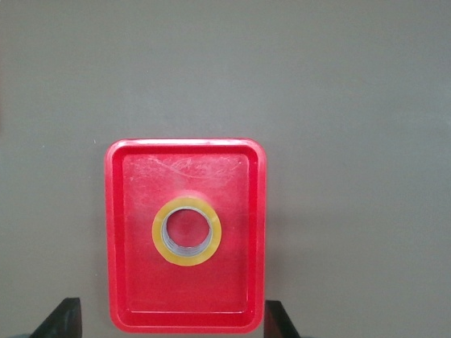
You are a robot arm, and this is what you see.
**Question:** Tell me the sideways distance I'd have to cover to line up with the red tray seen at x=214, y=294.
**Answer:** 4.8 cm to the right

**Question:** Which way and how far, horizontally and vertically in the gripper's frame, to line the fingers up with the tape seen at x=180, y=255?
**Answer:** 1.1 cm to the left and 7.8 cm down

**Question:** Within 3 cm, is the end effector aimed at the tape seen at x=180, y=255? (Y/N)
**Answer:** N

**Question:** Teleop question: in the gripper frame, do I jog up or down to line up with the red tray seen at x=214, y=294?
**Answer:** down

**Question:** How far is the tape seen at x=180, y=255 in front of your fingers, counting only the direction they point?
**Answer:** around 33.3 cm

